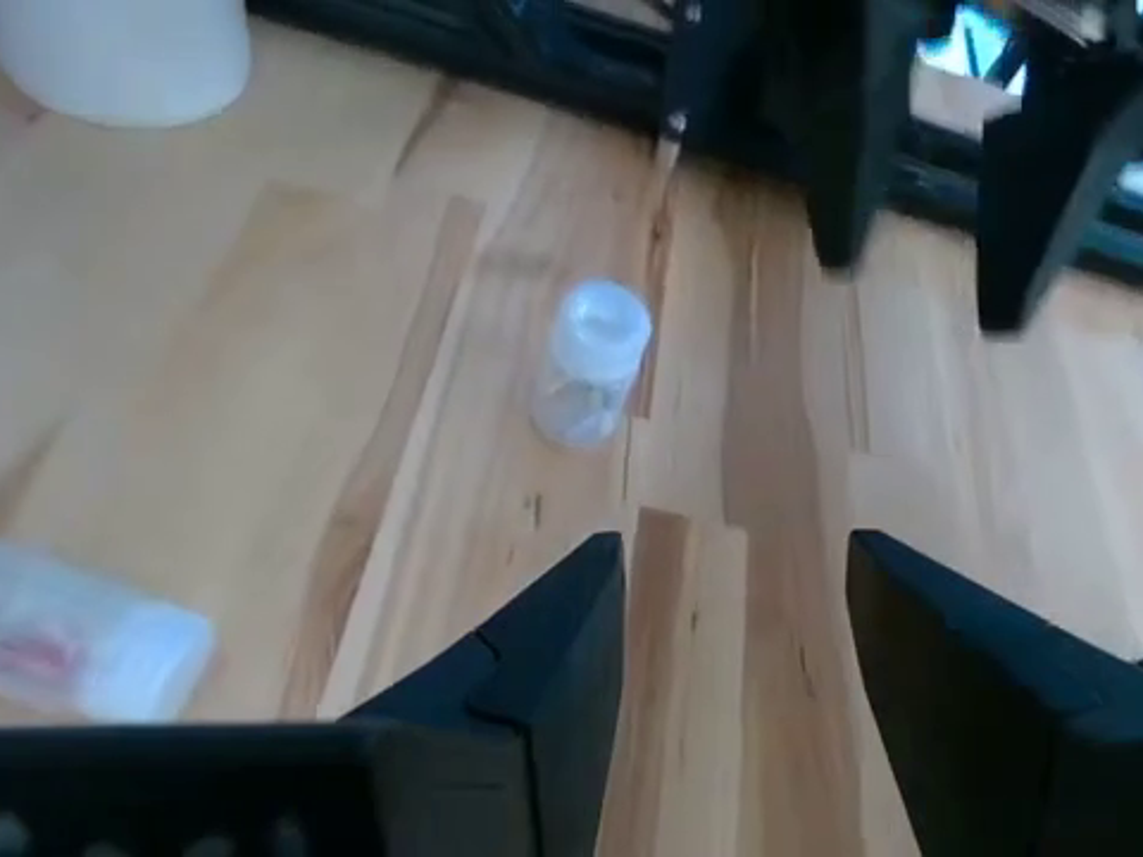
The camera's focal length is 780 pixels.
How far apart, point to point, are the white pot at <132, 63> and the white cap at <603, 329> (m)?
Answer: Best guess: 0.225 m.
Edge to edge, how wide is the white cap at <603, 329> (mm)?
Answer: Maybe 31 mm.
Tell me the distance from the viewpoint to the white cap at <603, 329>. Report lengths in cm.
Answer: 25.9 cm, roughly.
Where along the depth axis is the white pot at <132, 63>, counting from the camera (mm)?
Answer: Around 302 mm.
